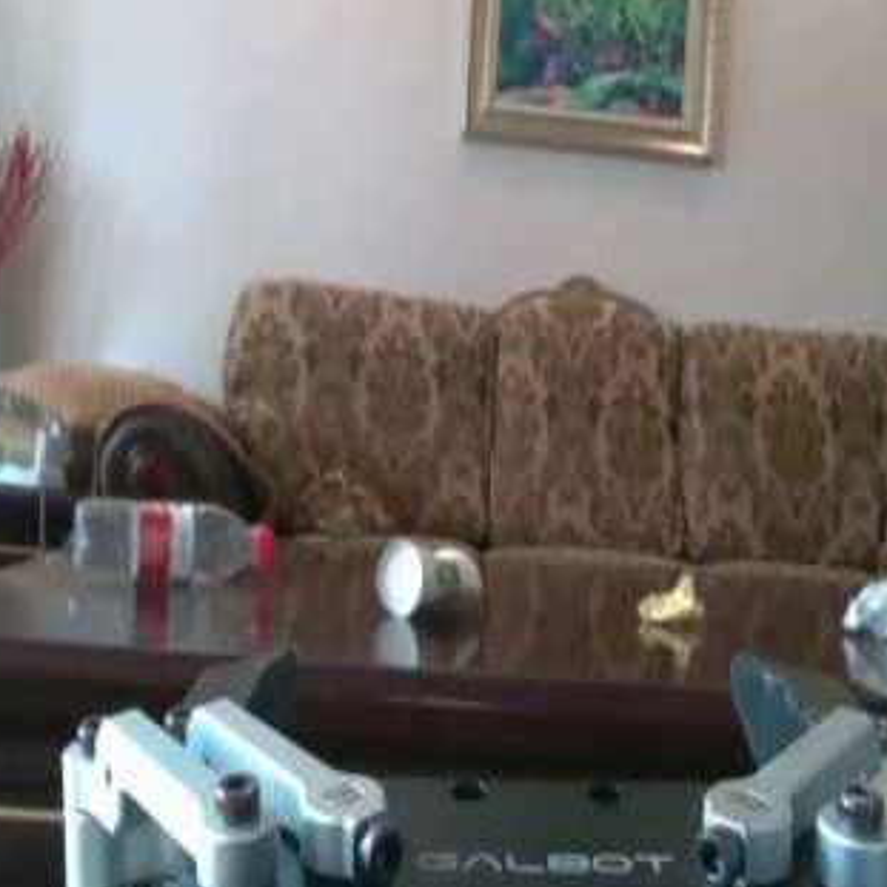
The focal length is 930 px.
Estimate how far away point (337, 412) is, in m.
2.506
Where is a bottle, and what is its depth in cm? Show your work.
Pixel: (155, 543)
Edge pixels: (72, 543), (275, 543)
Apparent size = 275 - 72 = 203 px
True size ≈ 20.7 cm
Distance = focal length × true size / apparent size = 930 × 20.7 / 203 = 94.8 cm
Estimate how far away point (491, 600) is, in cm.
101.0
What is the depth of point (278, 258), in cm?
286.8
